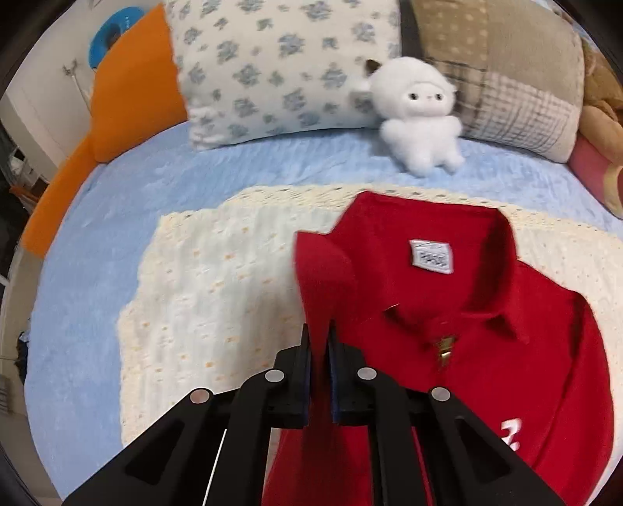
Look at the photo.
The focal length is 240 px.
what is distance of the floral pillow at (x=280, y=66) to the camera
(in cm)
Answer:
23.4
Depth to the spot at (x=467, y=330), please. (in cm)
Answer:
16.5
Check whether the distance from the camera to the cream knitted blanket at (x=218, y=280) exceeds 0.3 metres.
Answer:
No
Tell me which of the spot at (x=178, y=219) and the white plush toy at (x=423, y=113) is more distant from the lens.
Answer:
spot at (x=178, y=219)
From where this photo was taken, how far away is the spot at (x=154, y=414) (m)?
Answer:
0.198
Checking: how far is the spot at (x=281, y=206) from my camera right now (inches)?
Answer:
10.4
